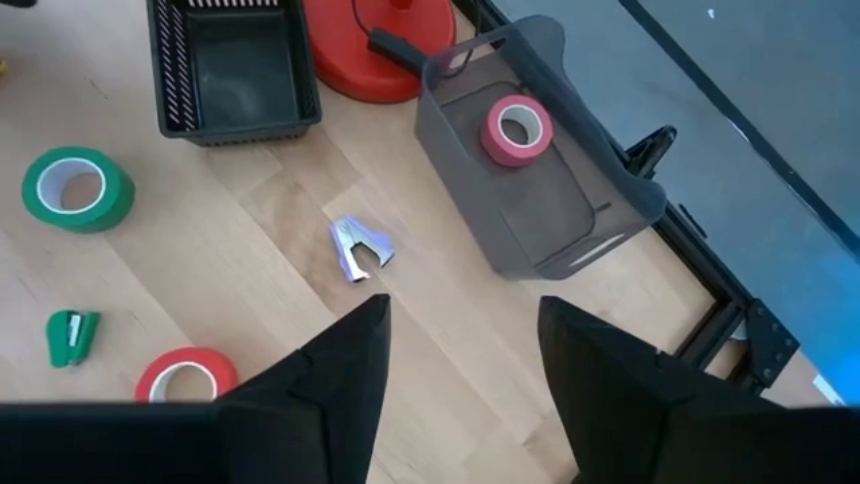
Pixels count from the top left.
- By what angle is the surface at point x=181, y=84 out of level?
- 78°
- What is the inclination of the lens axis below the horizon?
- 73°
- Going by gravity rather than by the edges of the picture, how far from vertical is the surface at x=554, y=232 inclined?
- 89°
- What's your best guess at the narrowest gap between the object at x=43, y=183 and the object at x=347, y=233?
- 15.0cm
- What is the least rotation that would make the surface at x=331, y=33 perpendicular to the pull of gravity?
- 5°
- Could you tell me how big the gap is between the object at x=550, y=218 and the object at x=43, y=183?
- 22.5cm
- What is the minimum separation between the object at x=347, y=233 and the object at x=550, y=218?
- 6.4cm
